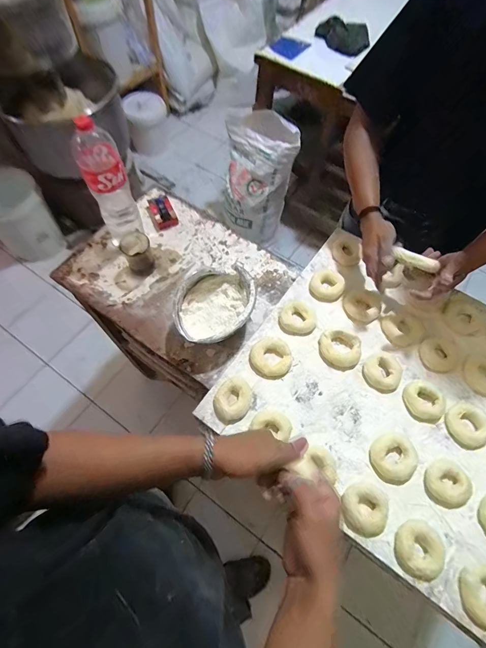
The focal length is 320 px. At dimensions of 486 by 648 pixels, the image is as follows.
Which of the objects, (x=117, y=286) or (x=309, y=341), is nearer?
(x=309, y=341)

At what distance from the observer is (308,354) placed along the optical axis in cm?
66.7

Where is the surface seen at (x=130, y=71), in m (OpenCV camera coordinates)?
(-0.745, -1.668, 2.076)

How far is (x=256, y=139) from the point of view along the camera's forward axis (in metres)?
1.503

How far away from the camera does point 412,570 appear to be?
19.89 inches

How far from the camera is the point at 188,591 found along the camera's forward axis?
1.072ft

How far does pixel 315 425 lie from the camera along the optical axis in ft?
1.984

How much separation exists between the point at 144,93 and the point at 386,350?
2508mm

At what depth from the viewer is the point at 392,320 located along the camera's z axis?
70.2 cm

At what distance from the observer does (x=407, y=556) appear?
51.1 centimetres

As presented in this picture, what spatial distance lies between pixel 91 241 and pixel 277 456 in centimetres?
74.7

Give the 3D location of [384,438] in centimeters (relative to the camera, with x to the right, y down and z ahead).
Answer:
(25.7, 20.7, 59.1)

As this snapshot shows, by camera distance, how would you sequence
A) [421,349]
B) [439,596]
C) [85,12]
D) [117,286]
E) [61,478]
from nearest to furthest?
[61,478] → [439,596] → [421,349] → [117,286] → [85,12]

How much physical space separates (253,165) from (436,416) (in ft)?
4.388

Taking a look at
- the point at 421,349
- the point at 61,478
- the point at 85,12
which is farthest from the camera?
the point at 85,12

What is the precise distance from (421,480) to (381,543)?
12.8 centimetres

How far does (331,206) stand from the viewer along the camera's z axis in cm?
178.0

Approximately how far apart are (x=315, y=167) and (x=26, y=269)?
173.6cm

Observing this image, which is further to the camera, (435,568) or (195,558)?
(435,568)

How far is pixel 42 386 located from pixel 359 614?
5.498 ft

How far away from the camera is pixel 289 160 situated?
141.0 centimetres

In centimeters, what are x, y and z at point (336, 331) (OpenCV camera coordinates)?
(19.7, 1.6, 68.2)

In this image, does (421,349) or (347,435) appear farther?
(421,349)
